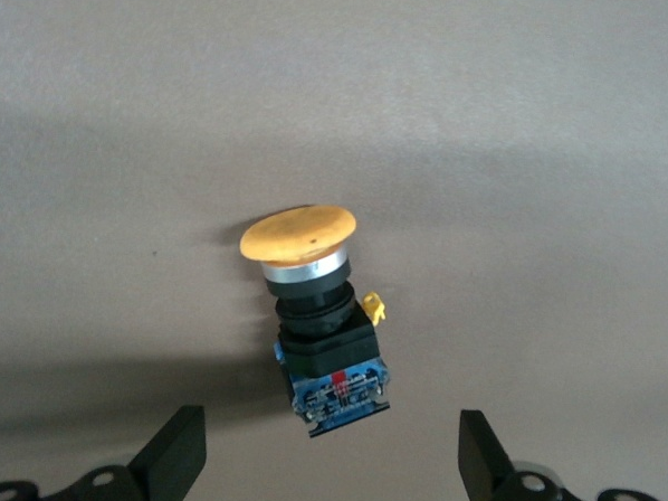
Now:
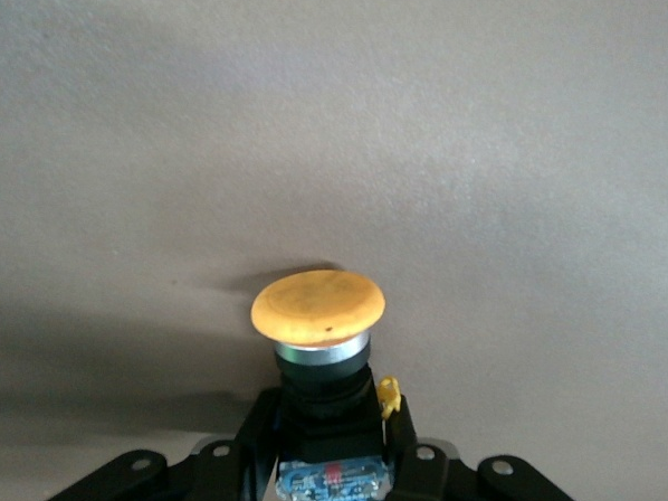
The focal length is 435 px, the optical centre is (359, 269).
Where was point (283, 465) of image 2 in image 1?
[295, 385]
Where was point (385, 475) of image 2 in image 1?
[386, 377]
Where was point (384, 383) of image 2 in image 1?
[367, 299]
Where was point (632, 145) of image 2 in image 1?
[546, 17]
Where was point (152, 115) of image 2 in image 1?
[89, 108]
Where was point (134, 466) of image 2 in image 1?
on the gripper
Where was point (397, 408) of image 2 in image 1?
[382, 316]
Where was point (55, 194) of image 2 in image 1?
[29, 199]
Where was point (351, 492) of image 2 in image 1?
[359, 398]
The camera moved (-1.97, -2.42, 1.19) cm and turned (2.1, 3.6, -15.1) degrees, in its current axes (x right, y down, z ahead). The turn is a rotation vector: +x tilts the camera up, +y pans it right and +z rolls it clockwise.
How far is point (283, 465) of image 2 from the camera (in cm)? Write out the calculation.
In image 1: (295, 385)
Lens distortion: small
Without the rotation = (295, 385) rotated by (-2.1, -3.6, 15.1) degrees = (235, 379)
Disparity in y = 379 - 465 = -86 px
Pixels from centre = 379 - 269 = 110 px
Depth = (focal length · move down - pixels from centre · move ahead) / disparity = (435 · (-2.42) - 110 · 1.19) / (-86) = (-1052.7 - 130.9) / (-86) = -1183.6 / (-86) = 13.8 cm
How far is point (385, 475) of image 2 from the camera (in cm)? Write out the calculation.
In image 1: (386, 377)
Lens distortion: small
Without the rotation = (386, 377) rotated by (-2.1, -3.6, 15.1) degrees = (328, 394)
Disparity in y = 394 - 475 = -81 px
Pixels from centre = 394 - 269 = 125 px
Depth = (focal length · move down - pixels from centre · move ahead) / disparity = (435 · (-2.42) - 125 · 1.19) / (-81) = (-1052.7 - 148.75) / (-81) = -1201.45 / (-81) = 14.8 cm
